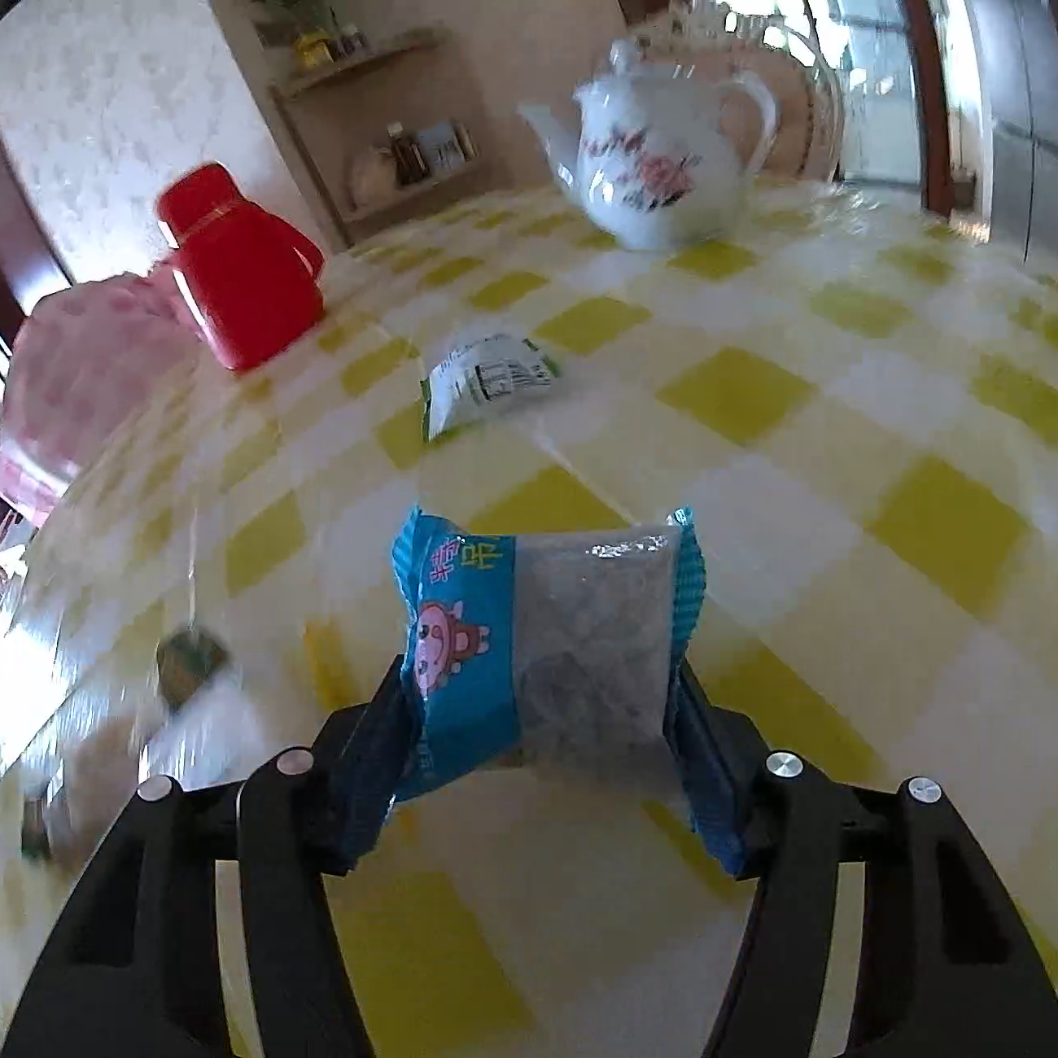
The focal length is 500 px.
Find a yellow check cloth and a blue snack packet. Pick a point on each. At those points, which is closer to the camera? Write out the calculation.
Yellow check cloth: at (933, 475), depth ≈ 14.8 cm
Blue snack packet: at (517, 633), depth ≈ 9.9 cm
Depths: 9.9 < 14.8
Answer: blue snack packet
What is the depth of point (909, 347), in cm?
19.3
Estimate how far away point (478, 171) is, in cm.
97.8
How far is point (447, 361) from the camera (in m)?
0.257
